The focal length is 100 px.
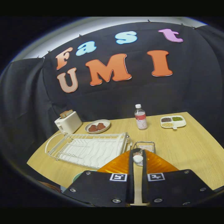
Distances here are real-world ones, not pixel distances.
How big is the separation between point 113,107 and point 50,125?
0.811 metres

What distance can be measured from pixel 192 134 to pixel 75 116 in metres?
0.829

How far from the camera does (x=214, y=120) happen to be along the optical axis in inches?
22.54

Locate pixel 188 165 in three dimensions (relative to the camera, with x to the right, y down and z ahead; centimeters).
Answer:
(25.9, 22.4, 23.8)

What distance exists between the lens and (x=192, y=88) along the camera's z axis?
569mm

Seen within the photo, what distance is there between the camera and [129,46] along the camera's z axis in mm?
587

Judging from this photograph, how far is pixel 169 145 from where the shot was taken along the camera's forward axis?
0.384 m

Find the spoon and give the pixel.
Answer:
(137,158)

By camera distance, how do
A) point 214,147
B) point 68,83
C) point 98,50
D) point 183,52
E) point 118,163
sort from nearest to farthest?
point 118,163
point 214,147
point 183,52
point 98,50
point 68,83

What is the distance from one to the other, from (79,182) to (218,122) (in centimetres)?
112.5

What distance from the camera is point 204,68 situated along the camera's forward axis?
1.499 feet

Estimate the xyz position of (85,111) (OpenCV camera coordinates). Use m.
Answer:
(-0.261, -0.010, 0.960)

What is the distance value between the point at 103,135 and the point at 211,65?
98.2cm

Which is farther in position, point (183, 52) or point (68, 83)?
point (68, 83)

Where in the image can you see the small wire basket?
[145,146]

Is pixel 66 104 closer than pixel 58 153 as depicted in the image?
No

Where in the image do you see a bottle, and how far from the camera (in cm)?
(140, 117), 54.8 cm

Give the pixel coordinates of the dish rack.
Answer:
[88,149]

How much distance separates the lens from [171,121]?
1.830ft

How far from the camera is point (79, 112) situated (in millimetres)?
991

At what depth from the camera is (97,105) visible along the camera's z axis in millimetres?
887
